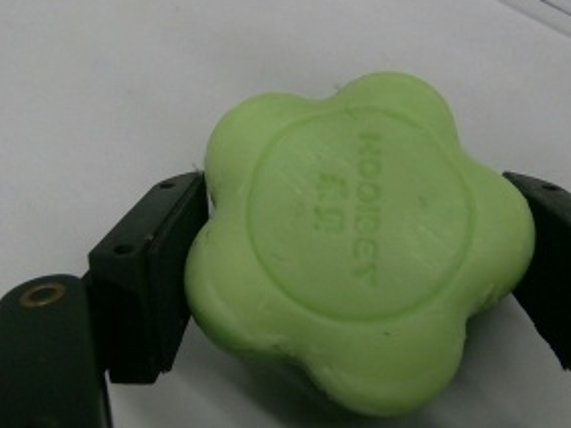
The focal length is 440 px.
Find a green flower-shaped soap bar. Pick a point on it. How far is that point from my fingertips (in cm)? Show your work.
Where the fingertips would meet: pixel (347, 210), depth ≈ 11.2 cm
Green flower-shaped soap bar: pixel (365, 240), depth ≈ 6.5 cm
Ahead = object depth - fingertip depth = 6.5 - 11.2 = -4.7 cm
Right of the fingertips ≈ -0.1 cm
Down from the fingertips ≈ 0.2 cm
Straight-line distance = sqrt(ahead^2 + right^2 + down^2) = sqrt((-4.7)^2 + (-0.1)^2 + 0.2^2) = 4.7 cm
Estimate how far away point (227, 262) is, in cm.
7.6
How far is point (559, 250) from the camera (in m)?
0.076
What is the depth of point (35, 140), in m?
0.116
